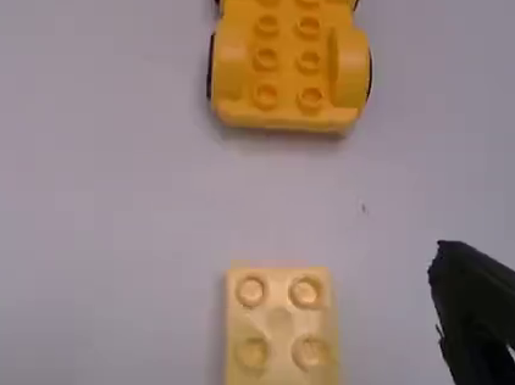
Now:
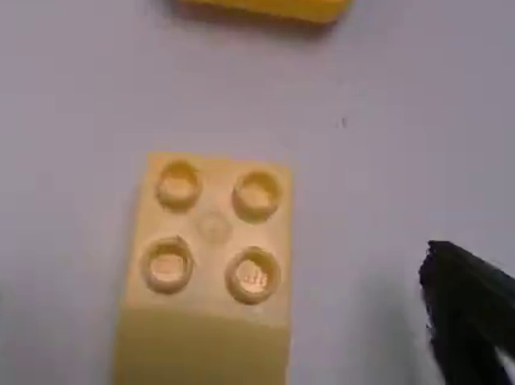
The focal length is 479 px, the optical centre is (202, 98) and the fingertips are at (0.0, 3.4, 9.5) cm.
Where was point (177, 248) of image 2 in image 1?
[258, 340]
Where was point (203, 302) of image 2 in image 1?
[281, 375]
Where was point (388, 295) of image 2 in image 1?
[412, 352]
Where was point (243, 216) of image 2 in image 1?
[299, 308]
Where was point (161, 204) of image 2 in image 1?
[241, 306]
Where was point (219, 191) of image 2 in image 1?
[280, 292]
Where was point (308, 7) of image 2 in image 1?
[328, 127]
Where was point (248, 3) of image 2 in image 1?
[282, 125]
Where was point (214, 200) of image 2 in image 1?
[277, 299]
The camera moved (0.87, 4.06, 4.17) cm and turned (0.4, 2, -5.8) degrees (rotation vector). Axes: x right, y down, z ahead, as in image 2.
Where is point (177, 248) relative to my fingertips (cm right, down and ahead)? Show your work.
In image 1: (258, 340)
Lens distortion: small
Corrected for the turn = (258, 340) rotated by (-0.4, -2, 5.8) degrees = (216, 347)
Disparity in y = 347 - 248 = 99 px
Pixels from centre = 347 - 98 = 249 px
Depth = (focal length × move down - pixels from centre × move ahead) / disparity = (479 × 4.06 - 249 × 4.17) / 99 = (1944.74 - 1038.33) / 99 = 906.41 / 99 = 9.2 cm
Right of the camera = (x - centre x) × depth / focal length = (177 - 202) × 9.2 / 479 = -0.5 cm
Down from the camera = (y - centre y) × depth / focal length = (248 - 98) × 9.2 / 479 = 2.9 cm
From the fingertips = (right, down, depth) - fingertips = (-0.5, 2.9, 9.2) - (0.0, 3.4, 9.5) = (-0.5, -0.5, -0.3) cm
If I closed now, would that point be between the fingertips? yes
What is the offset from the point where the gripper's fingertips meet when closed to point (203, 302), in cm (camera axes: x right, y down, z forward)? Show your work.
In image 1: (281, 375)
Lens distortion: small
Corrected for the turn = (281, 375) rotated by (-0.4, -2, 5.8) degrees = (236, 384)
Disparity in y = 384 - 302 = 82 px
Pixels from centre = 384 - 98 = 286 px
Depth = (focal length × move down - pixels from centre × move ahead) / disparity = (479 × 4.06 - 286 × 4.17) / 82 = (1944.74 - 1192.62) / 82 = 752.12 / 82 = 9.2 cm
Right of the camera = (x - centre x) × depth / focal length = (203 - 202) × 9.2 / 479 = 0.0 cm
Down from the camera = (y - centre y) × depth / focal length = (302 - 98) × 9.2 / 479 = 3.9 cm
From the fingertips = (right, down, depth) - fingertips = (0.0, 3.9, 9.2) - (0.0, 3.4, 9.5) = (0.0, 0.5, -0.3) cm
If I closed now, would that point be between the fingertips? yes
